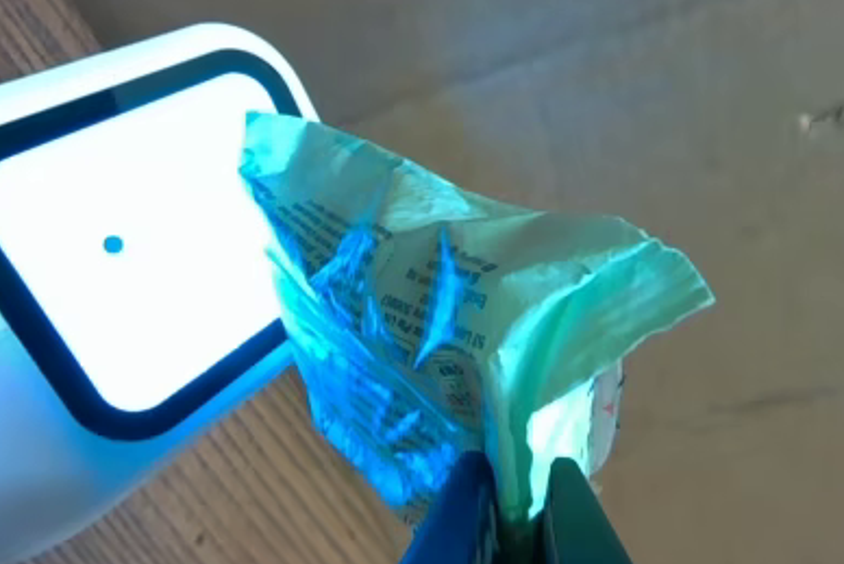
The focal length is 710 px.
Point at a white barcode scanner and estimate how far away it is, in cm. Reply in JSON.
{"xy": [61, 329], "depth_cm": 14.1}
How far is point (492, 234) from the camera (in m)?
0.100
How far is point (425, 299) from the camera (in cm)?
9.9
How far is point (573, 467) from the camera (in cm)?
8.7
